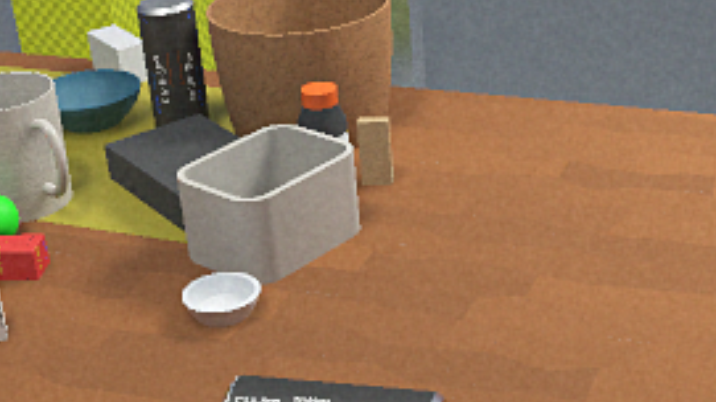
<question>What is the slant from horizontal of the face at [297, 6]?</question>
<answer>87°</answer>
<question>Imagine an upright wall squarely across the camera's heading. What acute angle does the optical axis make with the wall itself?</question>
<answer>63°</answer>
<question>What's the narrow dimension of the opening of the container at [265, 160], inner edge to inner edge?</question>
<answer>87mm</answer>
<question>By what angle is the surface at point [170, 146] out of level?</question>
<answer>0°</answer>
